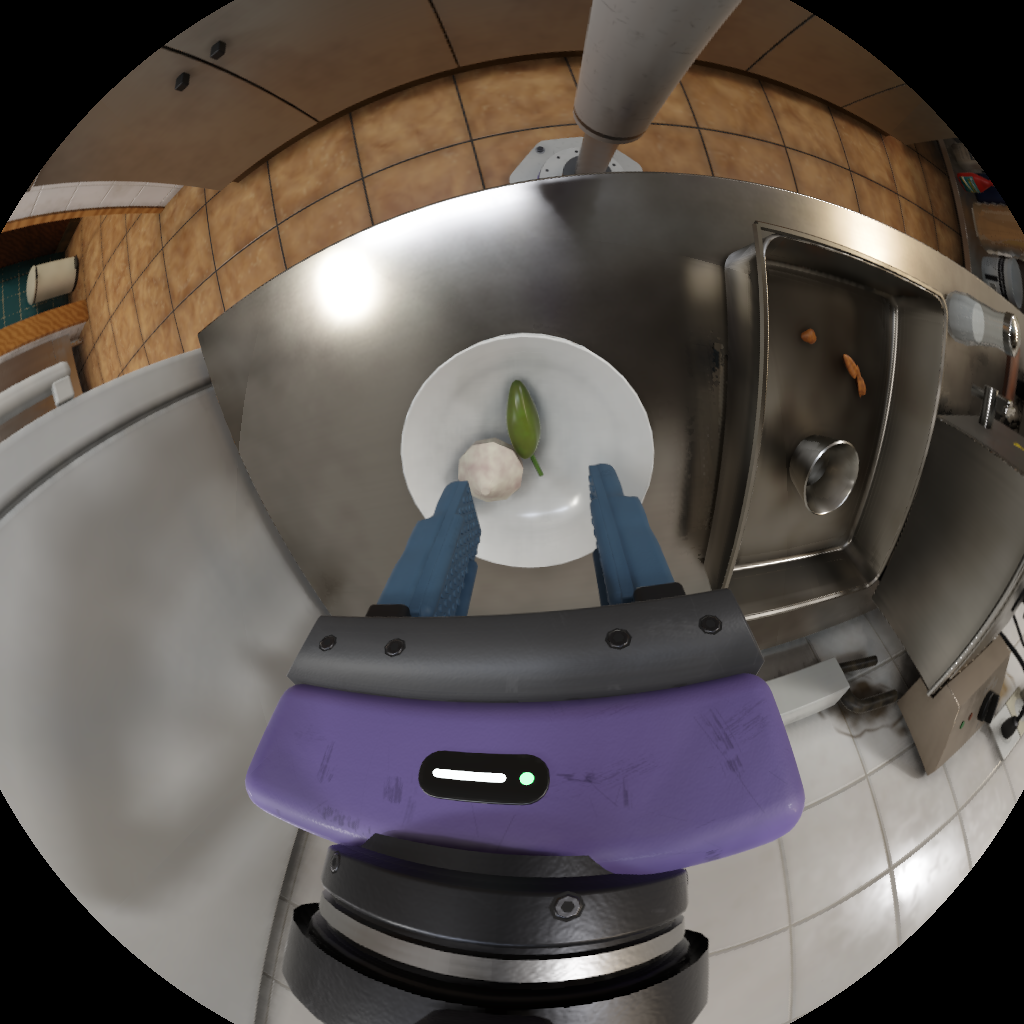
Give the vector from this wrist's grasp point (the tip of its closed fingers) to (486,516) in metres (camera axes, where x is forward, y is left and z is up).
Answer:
(0.137, 0.030, -0.009)

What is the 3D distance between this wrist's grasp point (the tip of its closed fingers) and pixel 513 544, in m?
0.14

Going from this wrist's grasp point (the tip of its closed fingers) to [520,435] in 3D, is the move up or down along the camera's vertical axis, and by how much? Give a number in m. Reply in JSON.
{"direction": "up", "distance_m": 0.048}

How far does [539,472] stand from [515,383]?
7.0cm

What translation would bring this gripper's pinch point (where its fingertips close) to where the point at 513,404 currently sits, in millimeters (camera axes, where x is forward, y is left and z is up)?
(79, 8, 68)

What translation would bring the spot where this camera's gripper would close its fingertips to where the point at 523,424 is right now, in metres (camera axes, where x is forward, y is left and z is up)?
(0.083, 0.001, 0.055)

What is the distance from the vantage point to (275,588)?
41.9cm

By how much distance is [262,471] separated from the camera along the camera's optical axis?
0.33 metres

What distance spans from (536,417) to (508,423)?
0.02 metres

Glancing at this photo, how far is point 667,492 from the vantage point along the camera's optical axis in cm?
30.7

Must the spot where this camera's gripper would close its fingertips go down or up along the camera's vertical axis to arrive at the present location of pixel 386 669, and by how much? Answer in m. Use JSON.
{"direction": "down", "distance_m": 0.035}

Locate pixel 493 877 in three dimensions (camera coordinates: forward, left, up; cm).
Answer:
(2.4, 0.2, -4.2)

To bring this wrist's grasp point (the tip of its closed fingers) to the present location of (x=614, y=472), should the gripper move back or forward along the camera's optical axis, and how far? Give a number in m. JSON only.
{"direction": "back", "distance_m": 0.020}

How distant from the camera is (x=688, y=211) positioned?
17.5 centimetres

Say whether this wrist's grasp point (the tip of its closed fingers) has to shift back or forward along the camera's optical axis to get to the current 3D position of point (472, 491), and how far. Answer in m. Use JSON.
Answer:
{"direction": "forward", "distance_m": 0.102}

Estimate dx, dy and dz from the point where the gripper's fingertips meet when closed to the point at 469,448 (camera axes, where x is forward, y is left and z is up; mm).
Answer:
(99, 40, 41)

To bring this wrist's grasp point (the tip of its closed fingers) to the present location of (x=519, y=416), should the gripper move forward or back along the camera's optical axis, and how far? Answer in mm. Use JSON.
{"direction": "forward", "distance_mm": 81}

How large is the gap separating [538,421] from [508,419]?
22 mm

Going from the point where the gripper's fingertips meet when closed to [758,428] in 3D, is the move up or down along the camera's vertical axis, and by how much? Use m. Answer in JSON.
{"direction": "up", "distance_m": 0.052}

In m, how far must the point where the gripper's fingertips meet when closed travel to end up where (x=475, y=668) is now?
0.10
